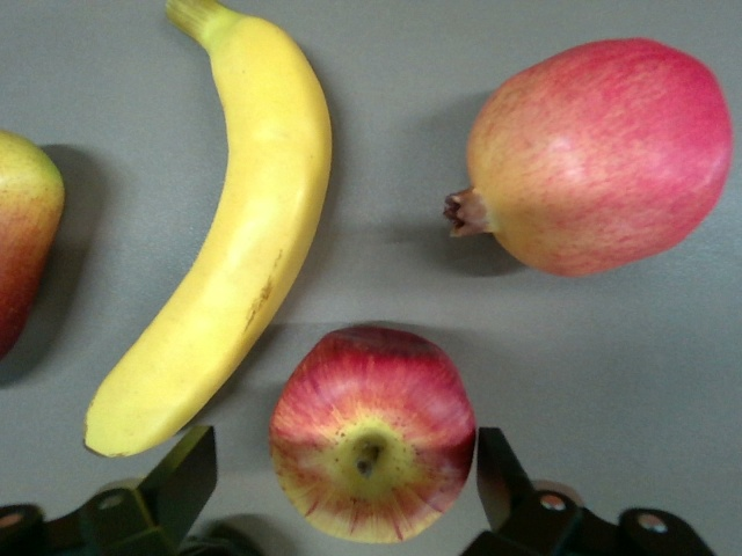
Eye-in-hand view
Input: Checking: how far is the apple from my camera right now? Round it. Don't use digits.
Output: fourteen centimetres
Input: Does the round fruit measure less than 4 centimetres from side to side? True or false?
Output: false
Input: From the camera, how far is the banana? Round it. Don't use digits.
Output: sixteen centimetres
